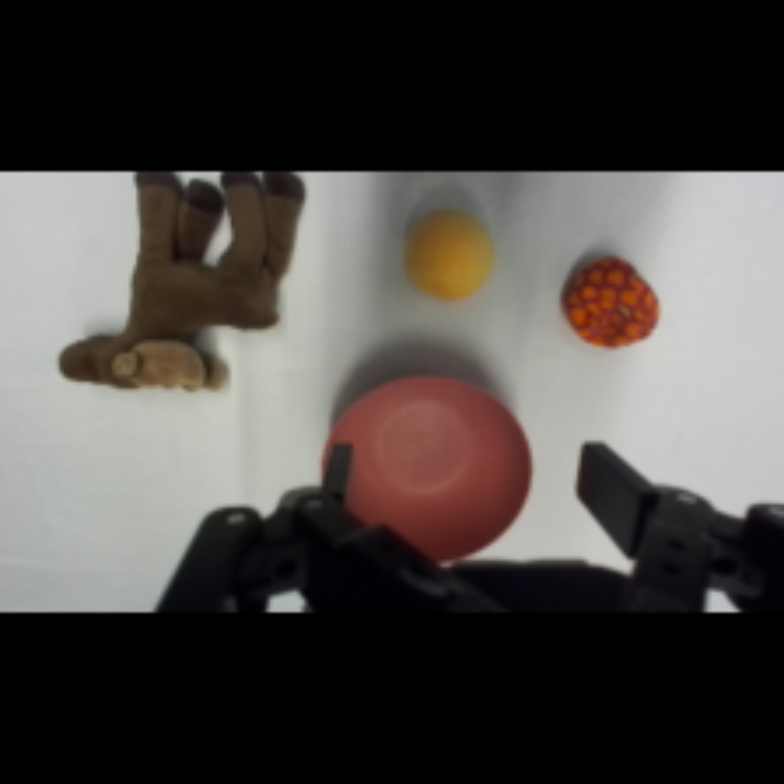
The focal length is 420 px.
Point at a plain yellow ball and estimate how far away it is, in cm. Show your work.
Pixel: (449, 253)
Edges: (448, 211), (448, 299)
Size in the image = 299 - 211 = 88 px
True size ≈ 6.1 cm
Distance from the camera = focal length × true size / size in the image = 420 × 6.1 / 88 = 29.1 cm
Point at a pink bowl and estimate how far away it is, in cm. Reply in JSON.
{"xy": [428, 463], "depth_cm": 41.3}
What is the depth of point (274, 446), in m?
0.415
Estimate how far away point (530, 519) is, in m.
0.436
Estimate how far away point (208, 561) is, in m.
0.088
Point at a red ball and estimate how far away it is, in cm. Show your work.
Pixel: (610, 302)
Edges: (589, 262), (629, 344)
Size in the image = √((629 - 589)² + (344 - 262)²) = 91 px
True size ≈ 7.2 cm
Distance from the camera = focal length × true size / size in the image = 420 × 7.2 / 91 = 33.2 cm
